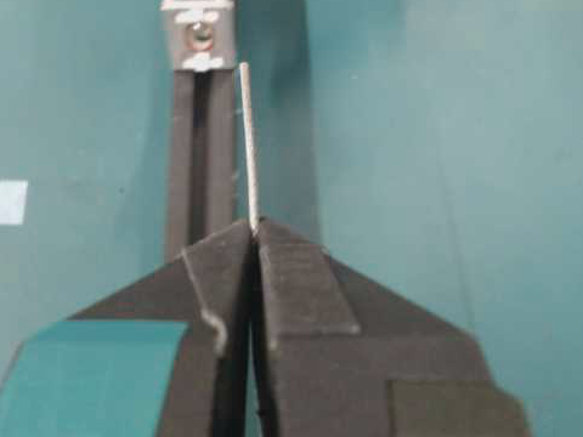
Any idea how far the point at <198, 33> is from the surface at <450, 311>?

Somewhere around 0.116m.

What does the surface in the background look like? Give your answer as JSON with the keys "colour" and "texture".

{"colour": "teal green", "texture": "mostly smooth and flat"}

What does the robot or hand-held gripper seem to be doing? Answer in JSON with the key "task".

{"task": "holding a thin wire or cable between its fingertips, perhaps to move it or fit it somewhere"}

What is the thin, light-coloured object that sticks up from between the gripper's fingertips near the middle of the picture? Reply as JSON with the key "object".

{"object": "a thin wire or cable"}

